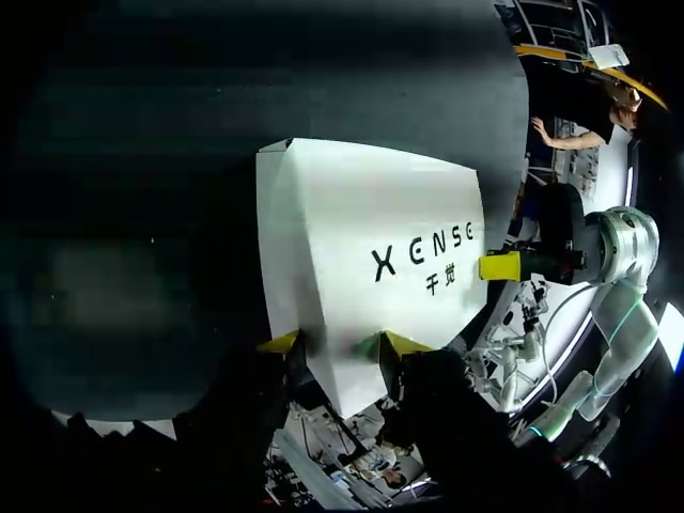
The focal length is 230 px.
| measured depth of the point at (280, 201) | 0.092 m |
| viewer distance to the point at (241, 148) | 0.104 m |
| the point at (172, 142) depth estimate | 0.079 m |
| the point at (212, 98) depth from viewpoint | 0.081 m |
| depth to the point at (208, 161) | 0.096 m |
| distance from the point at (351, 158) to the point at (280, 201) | 0.035 m |
